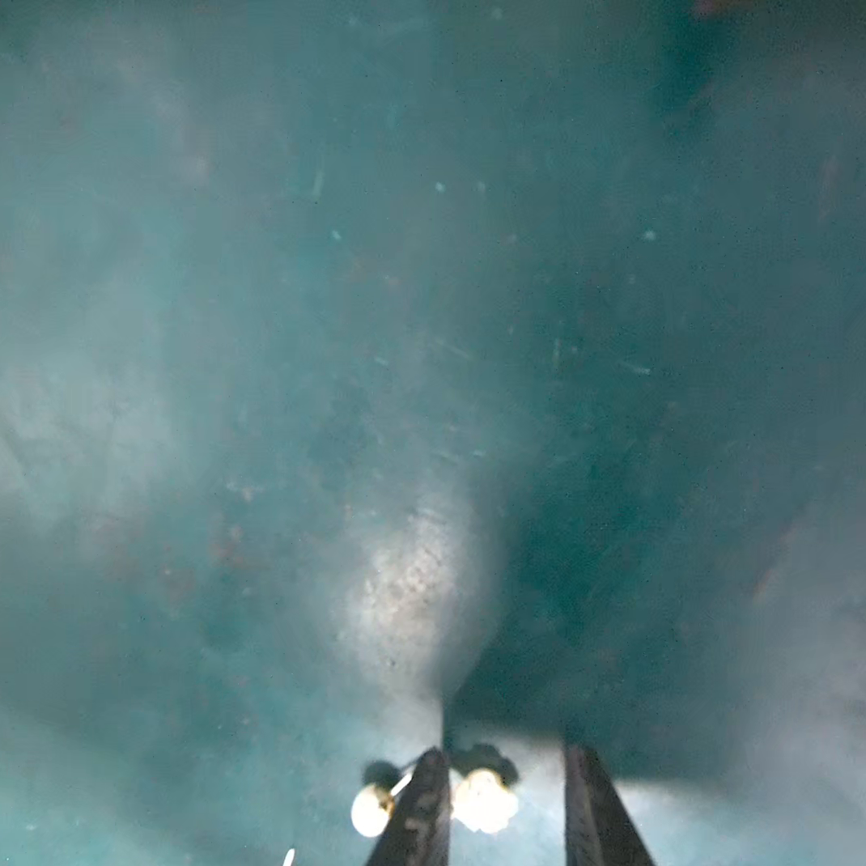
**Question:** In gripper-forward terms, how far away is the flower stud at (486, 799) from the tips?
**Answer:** 0.007 m

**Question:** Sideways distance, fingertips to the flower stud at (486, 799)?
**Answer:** 0.004 m left

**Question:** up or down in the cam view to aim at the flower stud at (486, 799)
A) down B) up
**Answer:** A

